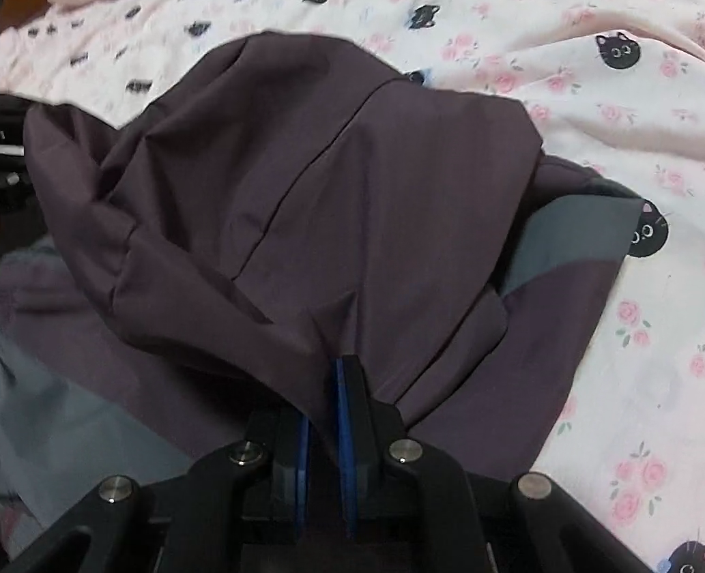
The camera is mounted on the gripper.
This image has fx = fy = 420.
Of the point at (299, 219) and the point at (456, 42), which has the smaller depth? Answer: the point at (299, 219)
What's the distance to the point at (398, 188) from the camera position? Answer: 13.2 cm
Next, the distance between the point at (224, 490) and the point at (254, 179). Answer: 11.2 cm
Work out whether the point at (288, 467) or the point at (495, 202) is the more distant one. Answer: the point at (495, 202)
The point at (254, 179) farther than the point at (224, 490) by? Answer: 8.1 cm
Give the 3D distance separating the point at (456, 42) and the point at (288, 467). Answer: 29.2 cm
